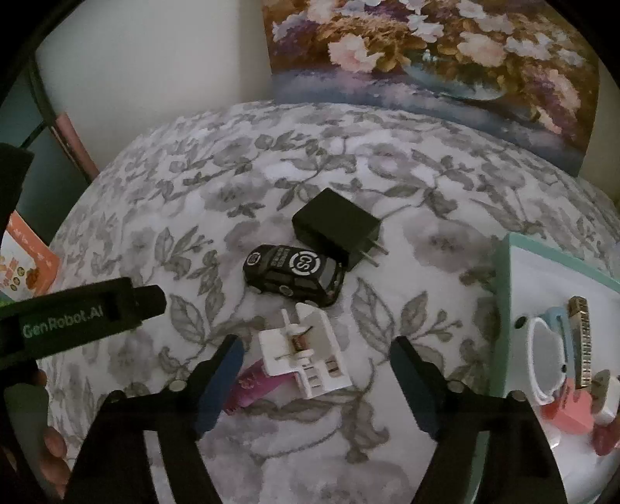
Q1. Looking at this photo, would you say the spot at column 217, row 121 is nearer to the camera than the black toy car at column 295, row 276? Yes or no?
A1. No

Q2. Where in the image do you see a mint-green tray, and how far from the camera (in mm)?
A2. column 504, row 310, 116 mm

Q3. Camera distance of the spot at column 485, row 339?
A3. 129 mm

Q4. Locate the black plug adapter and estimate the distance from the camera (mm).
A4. column 336, row 229, 157 mm

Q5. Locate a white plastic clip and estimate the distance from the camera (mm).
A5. column 306, row 351, 105 mm

